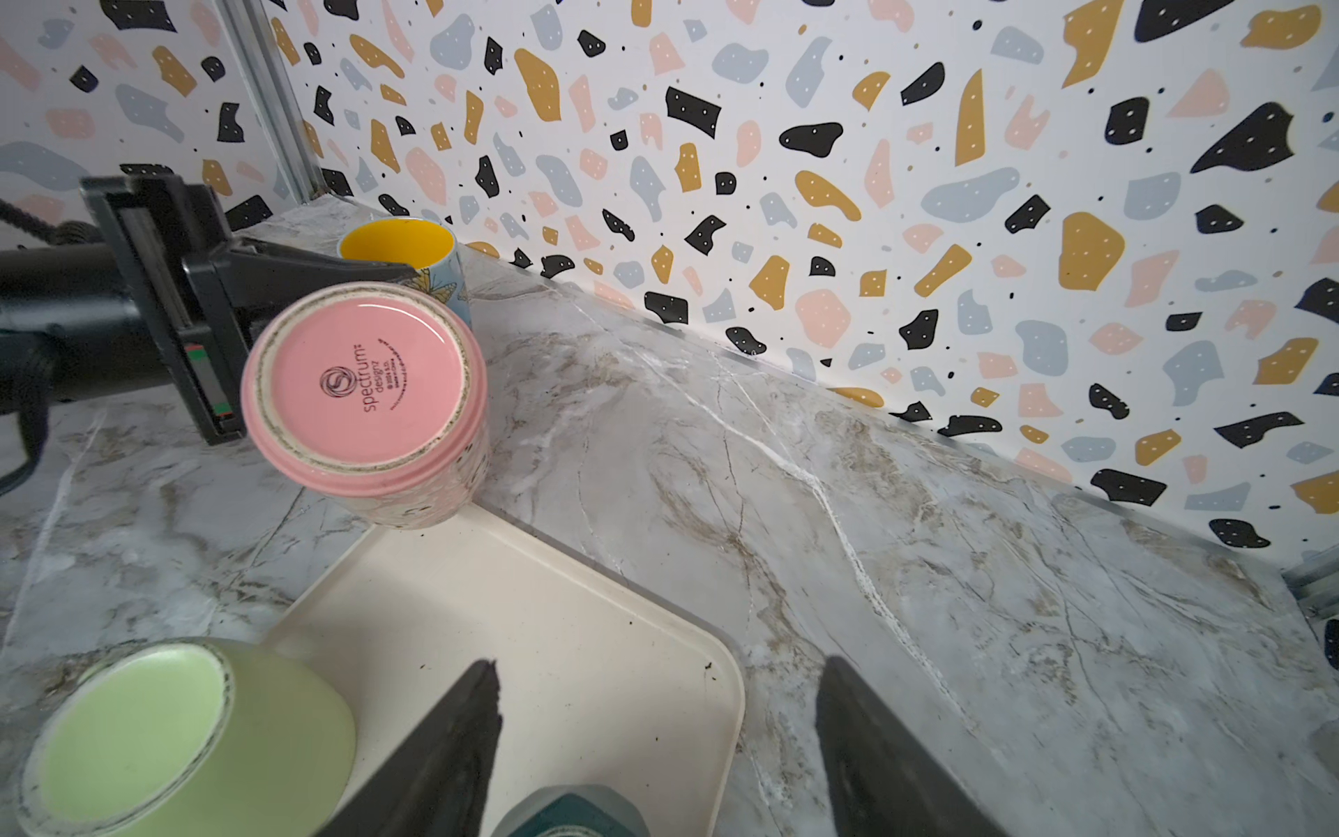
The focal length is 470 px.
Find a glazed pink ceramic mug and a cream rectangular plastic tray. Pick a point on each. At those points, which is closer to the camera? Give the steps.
Glazed pink ceramic mug: at (365, 381), depth ≈ 18.5 cm
Cream rectangular plastic tray: at (621, 684), depth ≈ 29.0 cm
Comparison: 18.5 < 29.0
Closer: glazed pink ceramic mug
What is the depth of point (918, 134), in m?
0.371
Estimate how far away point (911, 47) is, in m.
0.344
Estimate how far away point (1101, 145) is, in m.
0.335
